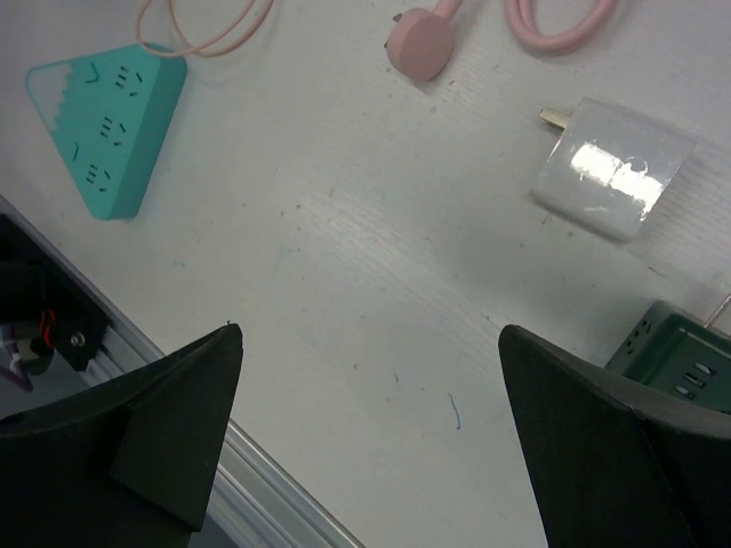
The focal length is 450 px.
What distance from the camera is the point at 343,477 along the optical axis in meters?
0.334

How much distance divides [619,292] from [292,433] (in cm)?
25.1

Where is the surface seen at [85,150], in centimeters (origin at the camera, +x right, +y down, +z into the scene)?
(-23.7, -10.7, 36.4)

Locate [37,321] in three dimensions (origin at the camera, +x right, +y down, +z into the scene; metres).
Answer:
(-0.350, 0.042, 0.460)

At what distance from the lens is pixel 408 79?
11.16 inches

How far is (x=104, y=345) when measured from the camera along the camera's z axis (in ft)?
1.429

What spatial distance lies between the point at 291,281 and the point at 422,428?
0.462 feet

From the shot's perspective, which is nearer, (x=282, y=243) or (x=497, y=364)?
(x=497, y=364)

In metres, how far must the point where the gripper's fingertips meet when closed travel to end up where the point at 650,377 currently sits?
0.132

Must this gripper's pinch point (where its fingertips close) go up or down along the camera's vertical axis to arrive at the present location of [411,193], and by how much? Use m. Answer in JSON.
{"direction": "up", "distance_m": 0.074}

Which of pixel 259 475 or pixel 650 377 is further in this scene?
pixel 259 475

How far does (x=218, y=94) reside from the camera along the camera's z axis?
34.8cm

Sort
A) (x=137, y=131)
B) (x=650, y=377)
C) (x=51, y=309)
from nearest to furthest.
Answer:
(x=650, y=377)
(x=137, y=131)
(x=51, y=309)

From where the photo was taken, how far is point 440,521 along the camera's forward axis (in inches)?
11.98

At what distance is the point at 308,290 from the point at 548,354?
0.237 meters

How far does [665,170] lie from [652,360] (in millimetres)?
88

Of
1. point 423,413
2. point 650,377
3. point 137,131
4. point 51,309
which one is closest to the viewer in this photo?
point 650,377

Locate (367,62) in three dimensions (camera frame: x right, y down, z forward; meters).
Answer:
(-0.005, -0.144, 0.294)

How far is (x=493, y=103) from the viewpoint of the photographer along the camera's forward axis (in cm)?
26.3

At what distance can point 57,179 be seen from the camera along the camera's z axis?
17.49 inches

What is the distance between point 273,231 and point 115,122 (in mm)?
156

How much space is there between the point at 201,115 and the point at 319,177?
122 millimetres

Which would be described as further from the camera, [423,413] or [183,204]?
[183,204]

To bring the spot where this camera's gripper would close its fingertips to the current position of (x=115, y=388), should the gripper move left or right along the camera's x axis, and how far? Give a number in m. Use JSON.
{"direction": "left", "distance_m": 0.051}

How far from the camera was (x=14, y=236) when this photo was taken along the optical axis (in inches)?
18.31

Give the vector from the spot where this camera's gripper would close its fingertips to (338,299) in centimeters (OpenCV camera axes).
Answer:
(-2.4, -0.5, 17.1)

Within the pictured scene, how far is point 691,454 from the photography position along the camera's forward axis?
0.059 m
